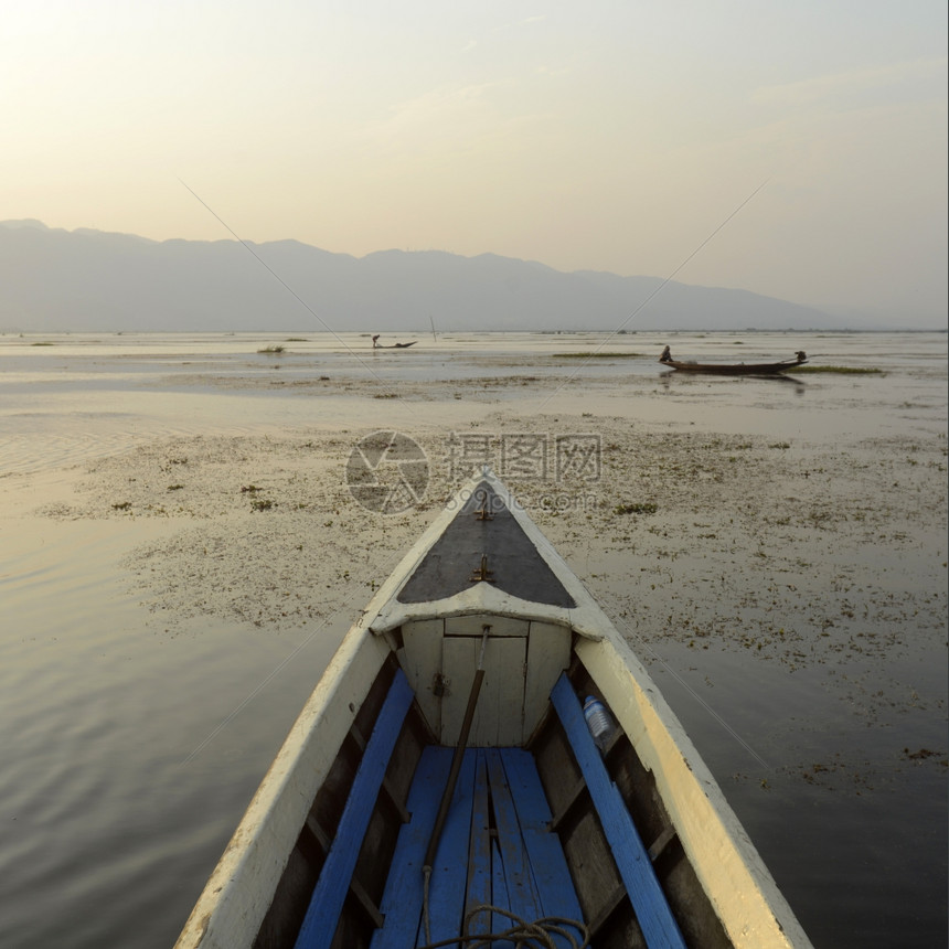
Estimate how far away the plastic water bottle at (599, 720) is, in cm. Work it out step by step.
Edge pixels: (586, 697), (606, 753)
Physical size ≈ 37.3 cm
Size in pixels = √((606 − 586)² + (753 − 697)²) = 59 px
Focal length ≈ 650 px
Depth = focal length × physical size / size in pixels = 650 × 37.3 / 59 = 410.9 cm
